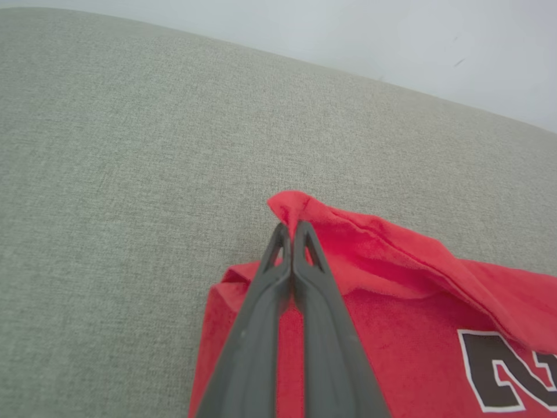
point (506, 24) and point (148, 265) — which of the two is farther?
point (506, 24)

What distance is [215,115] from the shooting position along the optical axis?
215 millimetres

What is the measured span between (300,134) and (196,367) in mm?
169

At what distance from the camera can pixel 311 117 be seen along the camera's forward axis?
0.777 feet

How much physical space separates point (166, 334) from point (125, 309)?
2.3 centimetres

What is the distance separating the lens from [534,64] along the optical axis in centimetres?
44.9

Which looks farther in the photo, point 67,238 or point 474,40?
point 474,40

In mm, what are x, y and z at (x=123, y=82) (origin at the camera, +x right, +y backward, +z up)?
(-122, -219, 100)

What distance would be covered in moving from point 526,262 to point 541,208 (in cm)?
7.9

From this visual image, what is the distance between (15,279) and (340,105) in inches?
10.16

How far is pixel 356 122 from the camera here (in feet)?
0.81

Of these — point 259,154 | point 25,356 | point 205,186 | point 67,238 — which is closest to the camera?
point 25,356

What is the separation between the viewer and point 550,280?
0.593ft

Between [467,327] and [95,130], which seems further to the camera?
[95,130]

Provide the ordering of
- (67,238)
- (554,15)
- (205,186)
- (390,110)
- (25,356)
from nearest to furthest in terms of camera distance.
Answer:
1. (25,356)
2. (67,238)
3. (205,186)
4. (390,110)
5. (554,15)

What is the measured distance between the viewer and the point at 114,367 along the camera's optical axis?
0.12 meters

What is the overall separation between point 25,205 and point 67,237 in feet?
0.11

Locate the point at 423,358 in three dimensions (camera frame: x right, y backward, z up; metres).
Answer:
(0.076, -0.145, -0.078)

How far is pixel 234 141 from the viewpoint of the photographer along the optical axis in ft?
0.67

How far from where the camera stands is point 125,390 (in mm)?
120

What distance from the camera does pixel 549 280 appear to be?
181 millimetres

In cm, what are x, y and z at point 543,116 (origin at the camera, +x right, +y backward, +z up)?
(54.5, -53.5, 19.0)

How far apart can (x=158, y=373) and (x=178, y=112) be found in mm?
168
